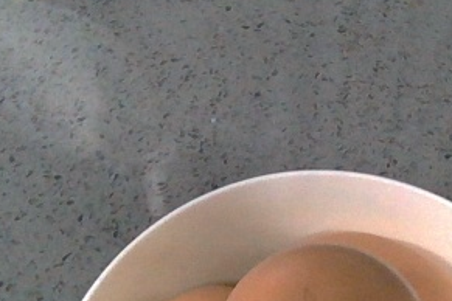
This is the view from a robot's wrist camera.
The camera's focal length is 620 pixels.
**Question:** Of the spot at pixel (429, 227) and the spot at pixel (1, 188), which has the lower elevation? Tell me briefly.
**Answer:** The spot at pixel (1, 188) is lower.

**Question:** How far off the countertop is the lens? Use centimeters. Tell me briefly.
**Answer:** The camera is at 17.0 cm.

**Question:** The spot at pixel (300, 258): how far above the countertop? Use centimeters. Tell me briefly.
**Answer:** It's 8.4 cm up.

